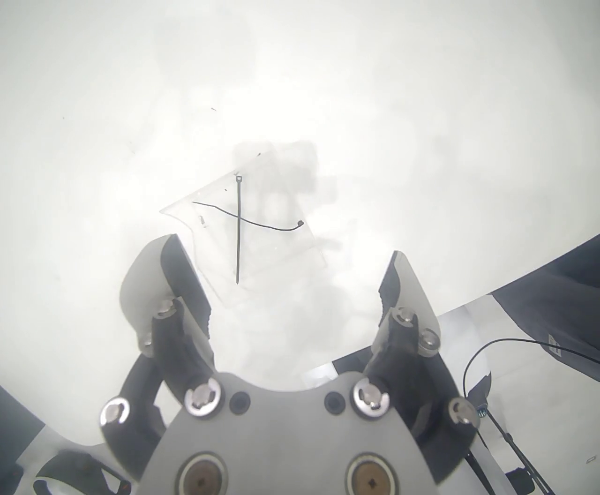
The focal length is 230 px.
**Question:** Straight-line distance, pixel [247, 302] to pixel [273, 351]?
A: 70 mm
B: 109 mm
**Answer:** A

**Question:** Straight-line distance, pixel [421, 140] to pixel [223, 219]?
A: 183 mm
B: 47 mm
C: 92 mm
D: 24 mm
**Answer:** A

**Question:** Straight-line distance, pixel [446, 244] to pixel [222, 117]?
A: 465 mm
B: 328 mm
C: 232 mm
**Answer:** C

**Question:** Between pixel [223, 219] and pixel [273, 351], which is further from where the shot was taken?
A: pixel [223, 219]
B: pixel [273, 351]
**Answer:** B

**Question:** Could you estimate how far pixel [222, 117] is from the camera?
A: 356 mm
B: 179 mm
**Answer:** B

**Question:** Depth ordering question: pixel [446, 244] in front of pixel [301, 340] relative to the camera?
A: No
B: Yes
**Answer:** B

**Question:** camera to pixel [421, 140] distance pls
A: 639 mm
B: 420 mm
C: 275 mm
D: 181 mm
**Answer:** D

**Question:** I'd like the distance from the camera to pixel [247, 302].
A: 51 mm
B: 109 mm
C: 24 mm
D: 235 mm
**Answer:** D

